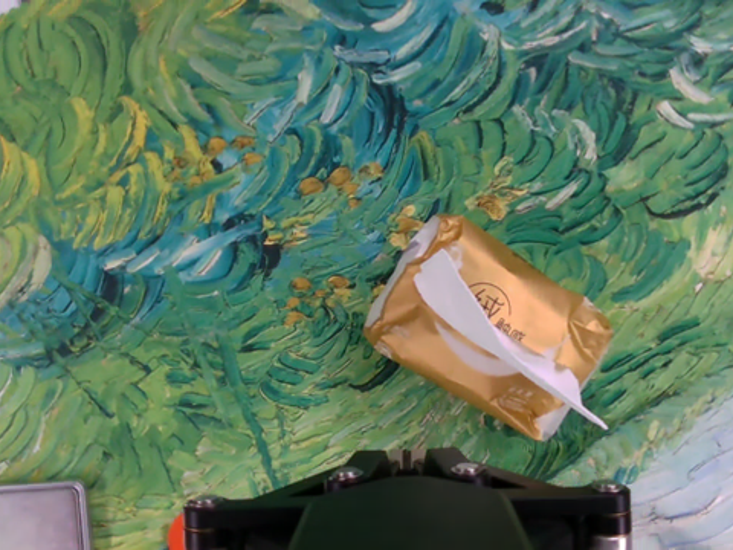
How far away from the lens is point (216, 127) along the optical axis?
1.514ft

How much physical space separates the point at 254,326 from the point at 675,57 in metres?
0.34

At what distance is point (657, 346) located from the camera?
1.496ft

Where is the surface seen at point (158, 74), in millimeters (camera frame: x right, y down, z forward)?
(-135, -130, 462)

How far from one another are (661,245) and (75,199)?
0.39 m

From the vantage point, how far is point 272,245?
0.46 meters

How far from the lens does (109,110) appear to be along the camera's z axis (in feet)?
1.52

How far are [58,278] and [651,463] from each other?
0.41m

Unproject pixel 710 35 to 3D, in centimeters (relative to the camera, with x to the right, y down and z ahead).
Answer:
(23.2, -16.1, 45.5)

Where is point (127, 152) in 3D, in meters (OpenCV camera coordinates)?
(-0.155, -0.080, 0.463)

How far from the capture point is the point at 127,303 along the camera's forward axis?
0.46 m

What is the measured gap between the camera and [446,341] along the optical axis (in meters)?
0.40

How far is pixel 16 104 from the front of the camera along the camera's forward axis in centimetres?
46.4

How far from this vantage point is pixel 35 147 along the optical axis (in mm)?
464

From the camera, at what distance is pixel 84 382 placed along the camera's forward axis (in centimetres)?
46.4

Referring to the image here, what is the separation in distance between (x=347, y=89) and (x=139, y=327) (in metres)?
0.21

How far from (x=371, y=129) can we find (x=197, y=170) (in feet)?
0.39

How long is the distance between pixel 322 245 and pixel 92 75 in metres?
0.18
